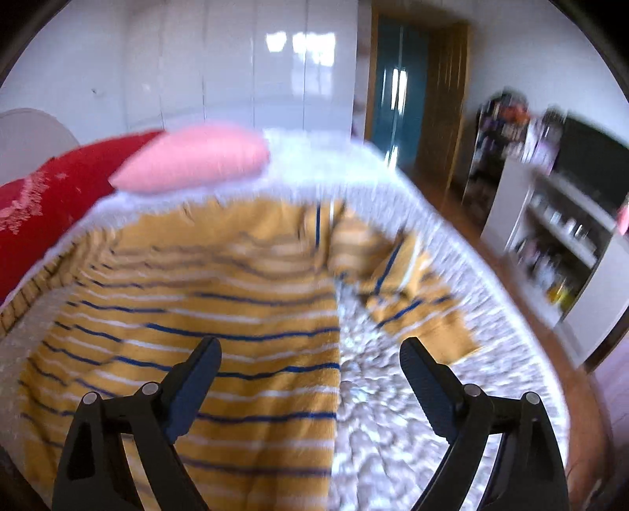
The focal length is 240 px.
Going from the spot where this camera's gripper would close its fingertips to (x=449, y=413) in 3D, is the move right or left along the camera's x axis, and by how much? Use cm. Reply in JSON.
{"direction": "right", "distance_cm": 4.6}

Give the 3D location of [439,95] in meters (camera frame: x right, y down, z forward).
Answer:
(1.457, -2.019, 1.922)

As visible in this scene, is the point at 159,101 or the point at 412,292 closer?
the point at 412,292

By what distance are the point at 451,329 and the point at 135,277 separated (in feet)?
1.350

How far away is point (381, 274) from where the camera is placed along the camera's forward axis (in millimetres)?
262

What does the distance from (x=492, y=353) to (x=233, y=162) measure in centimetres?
62.5

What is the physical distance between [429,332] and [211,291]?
242 mm

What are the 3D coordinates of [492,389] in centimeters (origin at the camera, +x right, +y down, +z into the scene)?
(19.3, 12.4, 18.2)

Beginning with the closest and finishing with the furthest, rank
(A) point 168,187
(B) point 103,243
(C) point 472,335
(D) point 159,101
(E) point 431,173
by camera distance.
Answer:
(C) point 472,335
(B) point 103,243
(A) point 168,187
(D) point 159,101
(E) point 431,173

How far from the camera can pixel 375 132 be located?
2646 mm

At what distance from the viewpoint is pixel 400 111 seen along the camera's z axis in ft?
8.063

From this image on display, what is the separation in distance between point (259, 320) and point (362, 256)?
5.59 inches

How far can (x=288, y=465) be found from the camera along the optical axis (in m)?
0.122

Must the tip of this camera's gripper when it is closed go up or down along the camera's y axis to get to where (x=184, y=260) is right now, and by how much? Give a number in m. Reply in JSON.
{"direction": "up", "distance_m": 0.054}

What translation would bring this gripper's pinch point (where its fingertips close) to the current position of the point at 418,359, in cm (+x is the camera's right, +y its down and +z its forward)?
(4.4, 0.0, -3.8)

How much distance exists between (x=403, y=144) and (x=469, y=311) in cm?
323.6

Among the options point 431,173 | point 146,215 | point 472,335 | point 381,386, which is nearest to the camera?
point 381,386

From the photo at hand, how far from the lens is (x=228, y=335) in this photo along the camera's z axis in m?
0.216

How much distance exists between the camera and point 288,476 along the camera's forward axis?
0.383ft

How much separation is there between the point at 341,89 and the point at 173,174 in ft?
6.112

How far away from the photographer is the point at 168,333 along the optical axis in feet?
0.686

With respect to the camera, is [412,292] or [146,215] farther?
[146,215]

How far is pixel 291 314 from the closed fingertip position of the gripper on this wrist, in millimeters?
115

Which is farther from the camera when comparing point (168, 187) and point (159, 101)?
point (159, 101)

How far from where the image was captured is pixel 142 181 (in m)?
0.468

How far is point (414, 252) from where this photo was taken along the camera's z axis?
0.261m

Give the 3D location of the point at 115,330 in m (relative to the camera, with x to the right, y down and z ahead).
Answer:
(-0.230, 0.069, 0.210)
